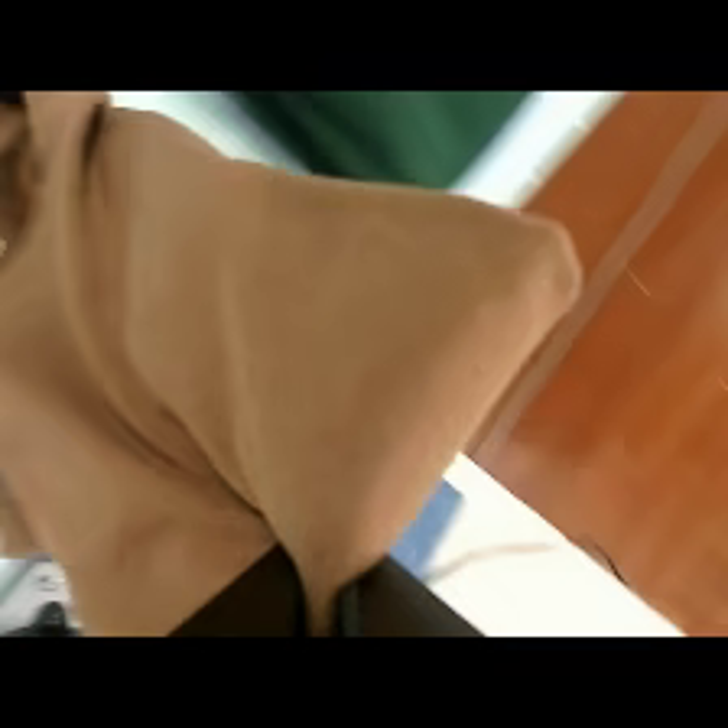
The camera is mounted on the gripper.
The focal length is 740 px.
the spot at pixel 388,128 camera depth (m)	0.41
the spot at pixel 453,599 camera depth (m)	0.57
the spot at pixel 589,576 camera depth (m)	0.62
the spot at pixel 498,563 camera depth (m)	0.58
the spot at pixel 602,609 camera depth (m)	0.64
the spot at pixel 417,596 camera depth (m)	0.15
